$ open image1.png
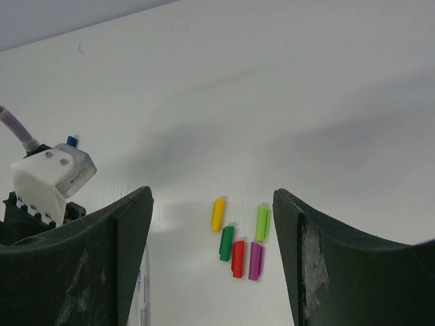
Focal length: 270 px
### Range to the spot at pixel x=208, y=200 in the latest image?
35.4 cm.

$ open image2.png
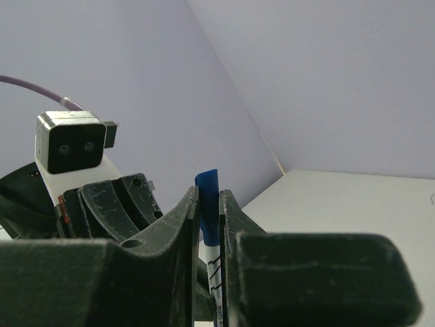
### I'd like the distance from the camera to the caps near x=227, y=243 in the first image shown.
32.1 cm.

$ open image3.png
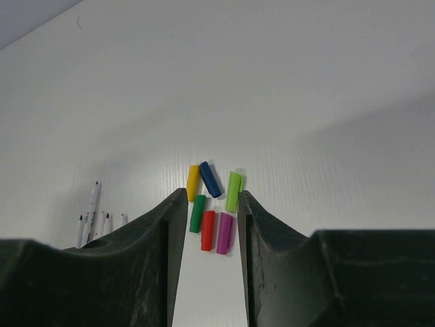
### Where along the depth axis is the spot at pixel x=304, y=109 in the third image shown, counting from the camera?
27.8 cm.

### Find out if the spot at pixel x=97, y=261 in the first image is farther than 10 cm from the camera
No.

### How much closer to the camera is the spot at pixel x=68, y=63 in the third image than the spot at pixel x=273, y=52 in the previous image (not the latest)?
18.3 cm.

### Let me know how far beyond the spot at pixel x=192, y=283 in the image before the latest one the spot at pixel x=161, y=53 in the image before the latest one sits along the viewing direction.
72.6 cm.

